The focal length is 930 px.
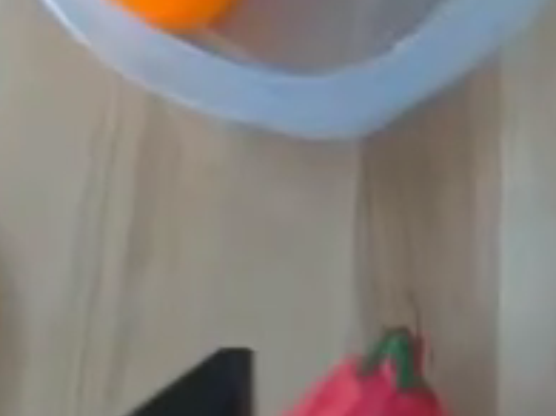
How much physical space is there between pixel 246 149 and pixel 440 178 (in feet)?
0.198

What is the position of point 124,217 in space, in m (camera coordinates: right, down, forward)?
(-0.046, 0.003, 0.284)

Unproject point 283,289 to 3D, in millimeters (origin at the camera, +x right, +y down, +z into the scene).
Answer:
(2, 23, 266)

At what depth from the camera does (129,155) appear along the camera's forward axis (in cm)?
29.3

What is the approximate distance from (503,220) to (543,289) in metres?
0.023

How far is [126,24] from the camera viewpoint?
0.291 meters

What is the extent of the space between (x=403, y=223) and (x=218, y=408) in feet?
0.611

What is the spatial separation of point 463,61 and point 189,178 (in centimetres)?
9.2

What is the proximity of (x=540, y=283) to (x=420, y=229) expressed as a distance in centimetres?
3.7

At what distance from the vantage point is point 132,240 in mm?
280

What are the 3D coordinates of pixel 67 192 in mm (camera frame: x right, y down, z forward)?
(-65, -5, 291)

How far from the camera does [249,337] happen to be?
0.261 meters

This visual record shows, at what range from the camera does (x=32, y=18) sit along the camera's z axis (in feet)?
1.059

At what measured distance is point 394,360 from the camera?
217 mm

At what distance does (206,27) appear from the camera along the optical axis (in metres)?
0.299

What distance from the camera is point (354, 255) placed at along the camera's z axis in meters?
0.266

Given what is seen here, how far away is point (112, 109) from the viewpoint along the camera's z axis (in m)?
0.301
